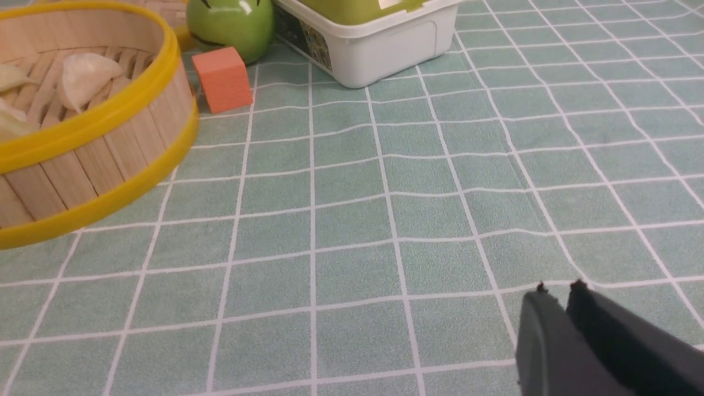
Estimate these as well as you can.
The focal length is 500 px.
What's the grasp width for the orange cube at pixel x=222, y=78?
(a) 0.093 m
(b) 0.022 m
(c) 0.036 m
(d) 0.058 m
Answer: (c)
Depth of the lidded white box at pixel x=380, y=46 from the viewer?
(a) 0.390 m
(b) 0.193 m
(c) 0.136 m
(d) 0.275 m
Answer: (a)
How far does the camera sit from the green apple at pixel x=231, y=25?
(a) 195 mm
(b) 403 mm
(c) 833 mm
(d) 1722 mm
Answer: (b)
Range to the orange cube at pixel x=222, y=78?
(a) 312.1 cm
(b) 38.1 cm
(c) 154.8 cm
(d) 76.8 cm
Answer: (b)
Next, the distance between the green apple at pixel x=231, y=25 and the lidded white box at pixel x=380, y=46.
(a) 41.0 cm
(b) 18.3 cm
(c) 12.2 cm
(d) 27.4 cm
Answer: (c)
